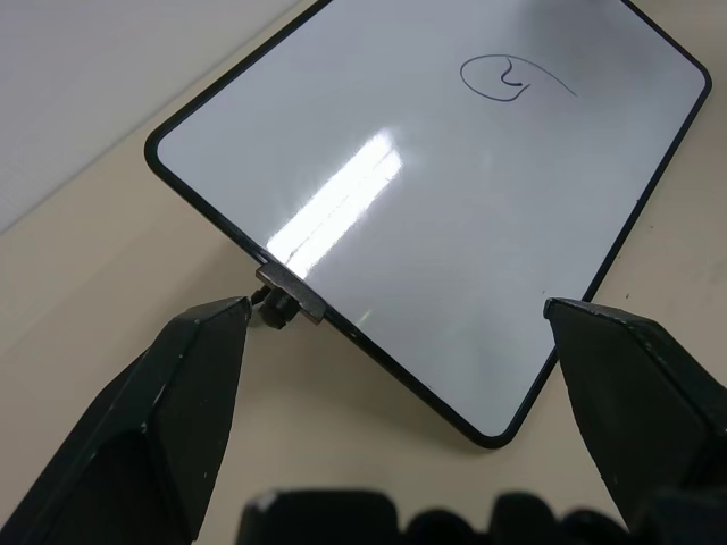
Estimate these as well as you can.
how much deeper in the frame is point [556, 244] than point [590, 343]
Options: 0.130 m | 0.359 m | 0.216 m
0.130 m
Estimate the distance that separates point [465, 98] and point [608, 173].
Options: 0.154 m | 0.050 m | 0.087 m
0.087 m
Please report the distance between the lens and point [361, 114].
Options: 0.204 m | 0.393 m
0.204 m
